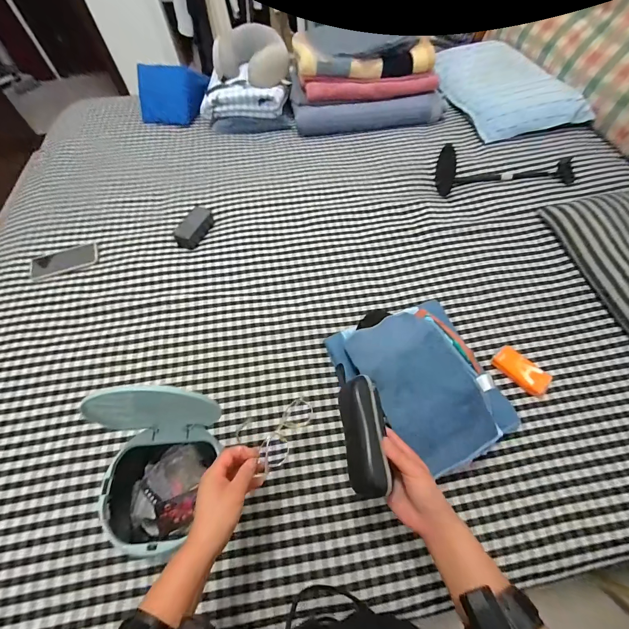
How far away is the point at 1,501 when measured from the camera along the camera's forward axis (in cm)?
54.5

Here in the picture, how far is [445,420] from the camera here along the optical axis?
1.784 ft

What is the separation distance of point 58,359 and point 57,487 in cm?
27.7

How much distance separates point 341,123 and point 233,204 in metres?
0.55

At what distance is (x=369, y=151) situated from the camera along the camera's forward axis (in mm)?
1101

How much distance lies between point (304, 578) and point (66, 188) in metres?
1.23

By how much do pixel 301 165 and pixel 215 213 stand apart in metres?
0.37

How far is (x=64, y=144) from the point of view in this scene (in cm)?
112.5

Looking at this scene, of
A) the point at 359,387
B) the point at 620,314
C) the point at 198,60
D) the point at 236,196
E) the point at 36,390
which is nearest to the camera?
the point at 359,387

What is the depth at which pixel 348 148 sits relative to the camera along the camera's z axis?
1.11m

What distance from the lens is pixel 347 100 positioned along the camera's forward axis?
1.14 meters

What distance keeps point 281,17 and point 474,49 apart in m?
1.46

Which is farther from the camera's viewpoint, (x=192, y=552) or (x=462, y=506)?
(x=462, y=506)

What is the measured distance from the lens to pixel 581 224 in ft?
2.69

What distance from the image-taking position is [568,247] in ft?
2.74

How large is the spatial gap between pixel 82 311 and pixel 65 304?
0.05m

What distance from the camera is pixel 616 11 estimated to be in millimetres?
1010

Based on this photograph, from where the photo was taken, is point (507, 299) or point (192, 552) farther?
point (507, 299)

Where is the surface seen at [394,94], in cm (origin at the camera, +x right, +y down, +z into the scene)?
(30.1, -83.4, 114.2)

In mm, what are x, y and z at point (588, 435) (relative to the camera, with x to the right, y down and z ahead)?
(564, 248, 621)

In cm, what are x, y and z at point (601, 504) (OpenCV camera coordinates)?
(52.6, 34.8, 55.4)

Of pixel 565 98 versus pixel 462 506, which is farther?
pixel 565 98

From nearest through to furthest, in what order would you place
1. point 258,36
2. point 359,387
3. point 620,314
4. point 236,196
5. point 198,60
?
point 359,387 → point 620,314 → point 236,196 → point 258,36 → point 198,60
